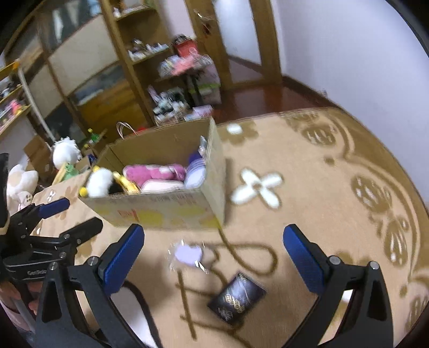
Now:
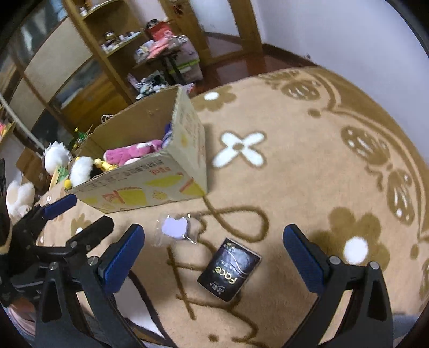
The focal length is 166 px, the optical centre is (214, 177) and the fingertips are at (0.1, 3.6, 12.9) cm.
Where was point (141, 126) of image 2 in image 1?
[165, 149]
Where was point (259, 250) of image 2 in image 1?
[266, 285]
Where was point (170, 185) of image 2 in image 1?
[191, 215]
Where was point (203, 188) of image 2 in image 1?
[220, 221]
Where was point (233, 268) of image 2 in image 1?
[242, 298]
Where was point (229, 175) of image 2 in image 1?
[246, 212]
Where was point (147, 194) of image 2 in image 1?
[164, 219]
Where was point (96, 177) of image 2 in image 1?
[117, 194]
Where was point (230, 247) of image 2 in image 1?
[241, 279]
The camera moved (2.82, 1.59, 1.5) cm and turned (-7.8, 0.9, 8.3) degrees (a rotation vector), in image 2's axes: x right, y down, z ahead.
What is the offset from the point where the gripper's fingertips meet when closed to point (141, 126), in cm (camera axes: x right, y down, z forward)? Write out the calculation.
Same point in image 1: (165, 149)
Lens distortion: too large to triangulate
Depth by eye ≈ 28.3 cm
Right of the camera ≈ -13.7 cm
Down from the camera ≈ -9.7 cm
Offset = (right, down, depth) - fingertips = (-13.7, -9.7, 28.3) - (0.1, 3.6, 12.9) = (-13.8, -13.3, 15.4) cm
Between the fingers? no
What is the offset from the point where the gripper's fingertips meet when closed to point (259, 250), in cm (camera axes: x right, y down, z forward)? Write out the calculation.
Same point in image 1: (266, 285)
Lens distortion: too large to triangulate
Depth by eye ≈ 17.1 cm
Right of the camera ≈ 5.2 cm
Down from the camera ≈ 8.4 cm
Offset = (right, down, depth) - fingertips = (5.2, 8.4, 17.1) - (0.1, 3.6, 12.9) = (5.1, 4.8, 4.2) cm
Between the fingers? no
